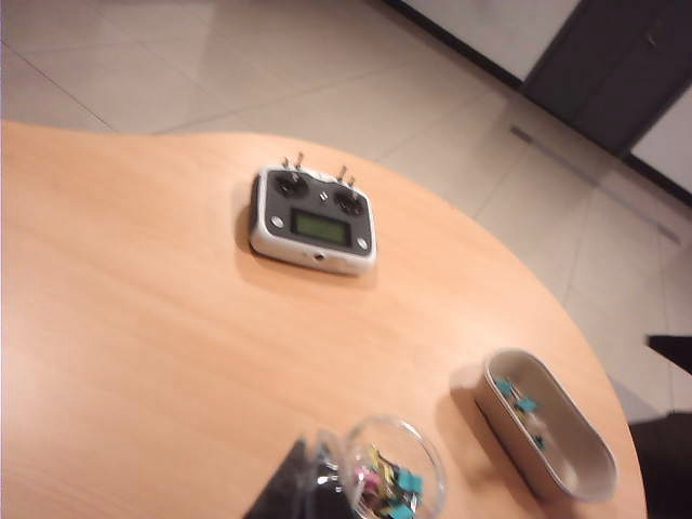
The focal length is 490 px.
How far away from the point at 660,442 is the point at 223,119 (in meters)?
2.033

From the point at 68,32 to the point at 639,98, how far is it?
13.823 feet

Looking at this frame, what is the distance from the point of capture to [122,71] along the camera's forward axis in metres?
2.157

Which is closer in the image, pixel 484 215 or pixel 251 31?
pixel 484 215

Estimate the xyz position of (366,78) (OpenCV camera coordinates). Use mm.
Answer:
(74, -1244, 3351)

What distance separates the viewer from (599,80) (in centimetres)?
424.3

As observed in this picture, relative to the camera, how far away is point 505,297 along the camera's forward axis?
31.35 inches

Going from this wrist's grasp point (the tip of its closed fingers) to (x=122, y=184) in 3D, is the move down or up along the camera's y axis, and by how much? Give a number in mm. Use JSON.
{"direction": "up", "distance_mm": 131}

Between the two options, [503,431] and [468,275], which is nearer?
[503,431]

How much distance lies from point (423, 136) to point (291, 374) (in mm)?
2763

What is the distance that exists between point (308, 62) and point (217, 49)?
626 millimetres

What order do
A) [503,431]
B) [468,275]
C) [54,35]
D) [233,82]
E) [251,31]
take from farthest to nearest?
[251,31] → [233,82] → [54,35] → [468,275] → [503,431]

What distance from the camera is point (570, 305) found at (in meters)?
2.438

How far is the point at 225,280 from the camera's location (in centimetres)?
56.6

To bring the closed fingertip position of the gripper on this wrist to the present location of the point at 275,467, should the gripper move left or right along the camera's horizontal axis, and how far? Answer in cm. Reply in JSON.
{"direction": "left", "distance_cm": 6.2}

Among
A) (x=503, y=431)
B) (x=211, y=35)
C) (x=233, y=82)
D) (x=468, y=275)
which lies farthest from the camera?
(x=211, y=35)

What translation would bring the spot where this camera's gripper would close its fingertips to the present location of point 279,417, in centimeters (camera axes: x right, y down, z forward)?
(-6.4, 11.4, 37.9)

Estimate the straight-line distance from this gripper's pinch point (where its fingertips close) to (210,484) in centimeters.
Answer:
36.0

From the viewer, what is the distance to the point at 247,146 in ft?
2.557

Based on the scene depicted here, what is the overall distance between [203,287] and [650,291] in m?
3.095

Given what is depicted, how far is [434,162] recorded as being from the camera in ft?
9.461

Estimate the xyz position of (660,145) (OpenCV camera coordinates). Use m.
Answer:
(2.663, -1.009, 4.307)

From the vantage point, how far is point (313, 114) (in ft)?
8.735

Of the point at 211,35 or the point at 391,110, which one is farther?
the point at 391,110

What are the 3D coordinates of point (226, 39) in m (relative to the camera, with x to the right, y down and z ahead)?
(-0.741, -1.276, 2.842)

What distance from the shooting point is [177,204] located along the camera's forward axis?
0.618 metres

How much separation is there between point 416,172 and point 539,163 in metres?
1.405
